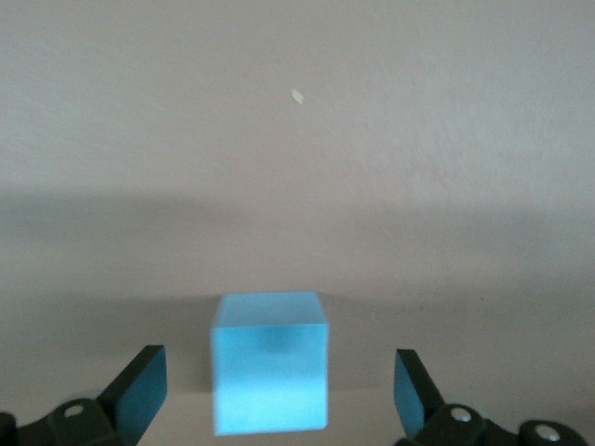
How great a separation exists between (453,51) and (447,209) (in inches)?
4.04

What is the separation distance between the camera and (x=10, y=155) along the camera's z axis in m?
0.24

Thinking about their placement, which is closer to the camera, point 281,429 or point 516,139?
point 281,429

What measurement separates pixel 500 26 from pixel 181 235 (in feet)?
0.81

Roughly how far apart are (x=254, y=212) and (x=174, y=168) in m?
0.06

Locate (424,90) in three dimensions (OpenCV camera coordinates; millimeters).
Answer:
(83, -86, 251)

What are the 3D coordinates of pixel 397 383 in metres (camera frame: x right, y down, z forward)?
(0.038, 0.061, 0.147)

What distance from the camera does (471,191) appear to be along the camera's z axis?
262 millimetres

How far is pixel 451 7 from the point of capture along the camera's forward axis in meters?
0.24

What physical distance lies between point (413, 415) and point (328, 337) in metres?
0.14

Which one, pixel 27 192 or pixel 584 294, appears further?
pixel 584 294

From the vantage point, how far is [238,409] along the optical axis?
0.649 ft

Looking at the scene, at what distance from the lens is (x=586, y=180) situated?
0.27m

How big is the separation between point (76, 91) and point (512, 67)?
279 mm

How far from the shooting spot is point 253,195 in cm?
25.3

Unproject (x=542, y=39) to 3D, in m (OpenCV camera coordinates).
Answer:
(0.161, -0.121, 0.252)

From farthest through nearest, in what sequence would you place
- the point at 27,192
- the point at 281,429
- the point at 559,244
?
the point at 559,244
the point at 27,192
the point at 281,429

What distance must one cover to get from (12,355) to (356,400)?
0.23 meters

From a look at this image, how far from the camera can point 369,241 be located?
0.855 feet

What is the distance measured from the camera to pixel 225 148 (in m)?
0.25

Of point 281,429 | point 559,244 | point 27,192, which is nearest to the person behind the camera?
point 281,429

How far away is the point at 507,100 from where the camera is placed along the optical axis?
0.26 m
